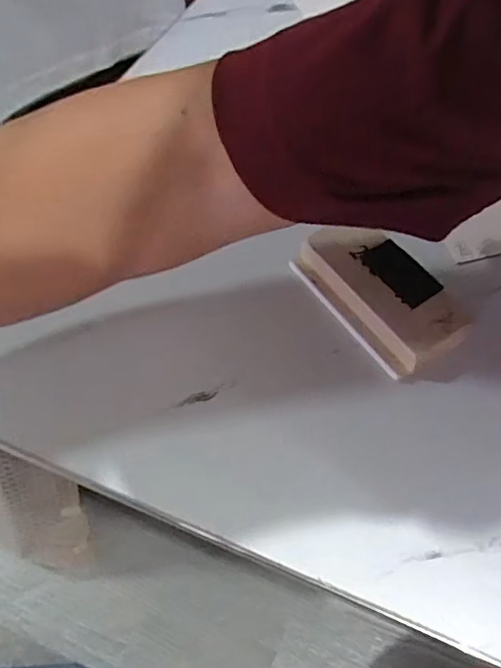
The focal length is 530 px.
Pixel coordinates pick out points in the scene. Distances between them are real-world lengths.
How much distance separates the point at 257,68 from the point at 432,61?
0.067m

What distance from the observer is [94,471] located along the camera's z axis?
26.4cm

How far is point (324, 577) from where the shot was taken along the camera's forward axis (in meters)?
0.235

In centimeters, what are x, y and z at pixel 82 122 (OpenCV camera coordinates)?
(-6.7, -8.4, 22.0)

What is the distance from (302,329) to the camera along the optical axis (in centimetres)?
31.2

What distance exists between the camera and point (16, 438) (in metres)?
0.277

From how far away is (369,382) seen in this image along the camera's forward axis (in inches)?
11.51

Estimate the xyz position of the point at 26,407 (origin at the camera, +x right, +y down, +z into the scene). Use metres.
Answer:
(-0.121, 0.040, 0.286)

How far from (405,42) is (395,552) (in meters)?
0.211

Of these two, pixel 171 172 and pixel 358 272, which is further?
pixel 358 272

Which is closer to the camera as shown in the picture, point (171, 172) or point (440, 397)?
point (171, 172)

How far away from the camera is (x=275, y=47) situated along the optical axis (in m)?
0.223

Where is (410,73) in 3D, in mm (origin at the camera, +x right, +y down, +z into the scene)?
(57, -91, 195)

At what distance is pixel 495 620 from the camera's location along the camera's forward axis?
225 millimetres

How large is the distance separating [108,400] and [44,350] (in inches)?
2.05

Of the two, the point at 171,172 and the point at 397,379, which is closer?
the point at 171,172

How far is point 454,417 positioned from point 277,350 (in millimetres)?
104

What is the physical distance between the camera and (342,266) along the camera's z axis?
312 millimetres

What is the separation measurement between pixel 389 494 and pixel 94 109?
0.718ft

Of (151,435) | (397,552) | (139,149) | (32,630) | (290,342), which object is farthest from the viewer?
(32,630)

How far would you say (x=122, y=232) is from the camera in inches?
9.18

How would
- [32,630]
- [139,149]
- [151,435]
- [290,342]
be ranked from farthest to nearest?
[32,630] > [290,342] > [151,435] > [139,149]

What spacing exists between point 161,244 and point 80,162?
0.153 ft
